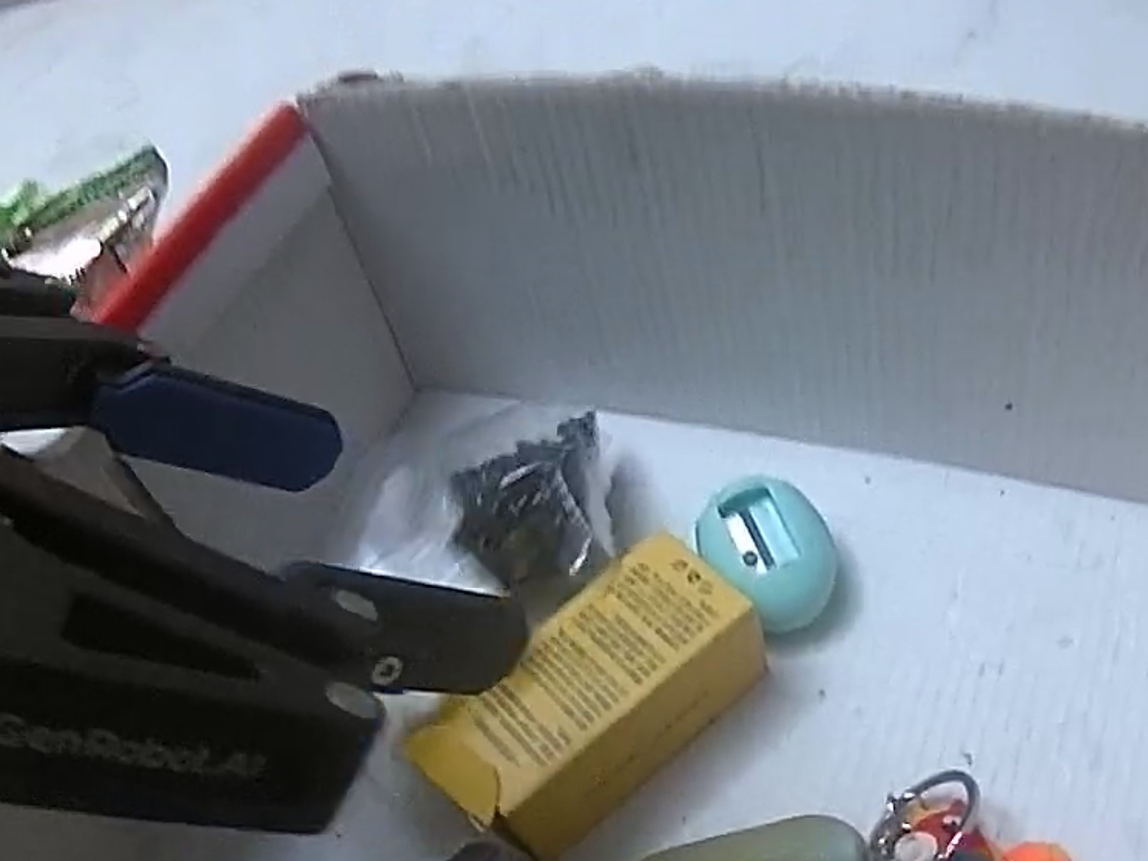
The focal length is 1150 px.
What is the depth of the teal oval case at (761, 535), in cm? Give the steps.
Actual size ≈ 3.9 cm
Edges: (722, 488), (826, 612)
Size in pixels = √((826 − 722)² + (612 − 488)²) = 162 px
Depth = focal length × actual size ÷ size in pixels = 1150 × 3.9 ÷ 162 = 27.7 cm
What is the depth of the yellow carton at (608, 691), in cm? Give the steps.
Actual size ≈ 7.4 cm
Edges: (464, 812), (734, 586)
Size in pixels = √((734 − 464)² + (812 − 586)²) = 352 px
Depth = focal length × actual size ÷ size in pixels = 1150 × 7.4 ÷ 352 = 24.2 cm
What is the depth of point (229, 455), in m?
0.208
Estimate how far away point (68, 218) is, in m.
0.354
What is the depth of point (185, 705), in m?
0.116
